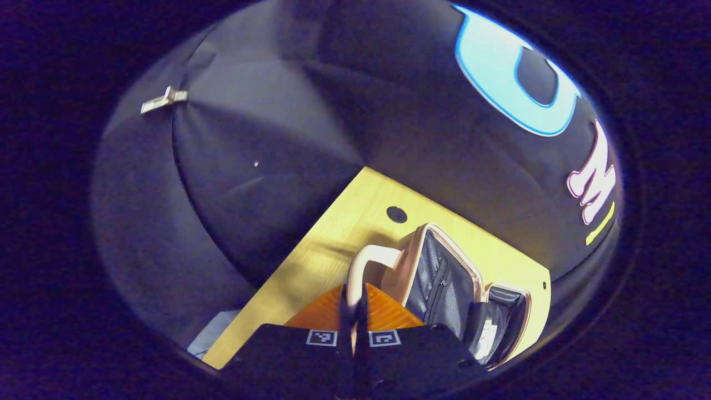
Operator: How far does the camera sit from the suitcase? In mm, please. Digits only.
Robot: 248
